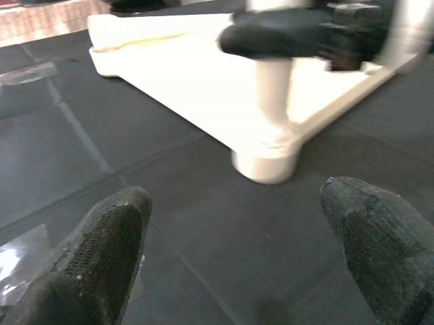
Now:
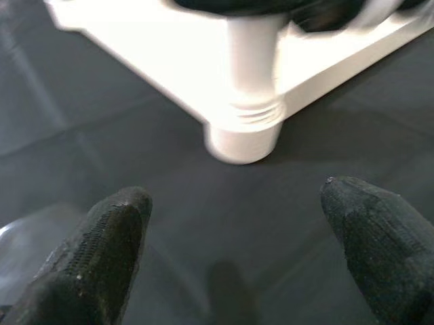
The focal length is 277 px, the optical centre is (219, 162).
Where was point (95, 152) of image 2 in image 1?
hidden
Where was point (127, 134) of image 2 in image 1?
[167, 176]
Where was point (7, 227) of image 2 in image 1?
hidden
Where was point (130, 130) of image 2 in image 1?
[169, 172]
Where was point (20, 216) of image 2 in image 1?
hidden
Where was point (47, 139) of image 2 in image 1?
[97, 184]
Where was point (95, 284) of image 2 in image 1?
on the gripper
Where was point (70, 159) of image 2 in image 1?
hidden
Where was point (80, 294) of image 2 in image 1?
on the gripper
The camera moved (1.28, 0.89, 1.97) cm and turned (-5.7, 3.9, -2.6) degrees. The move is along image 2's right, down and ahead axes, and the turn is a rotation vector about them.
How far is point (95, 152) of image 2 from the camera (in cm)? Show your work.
In image 1: hidden, so can't triangulate
Estimated depth ≈ 22.3 cm
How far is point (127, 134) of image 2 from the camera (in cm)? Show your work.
In image 1: (167, 176)
Lens distortion: small
With the camera's turn undone = (167, 176) rotated by (5.7, -3.9, 2.6) degrees = (147, 146)
Shift in x = 147 − 127 = 20 px
Pixels from centre = 147 − 219 = -72 px
Depth = (focal length × move right − pixels from centre × move ahead) / shift = (277 × 1.28 − (-72) × 1.97) / 20 = (354.56 − (-141.84)) / 20 = 496.4 / 20 = 24.8 cm
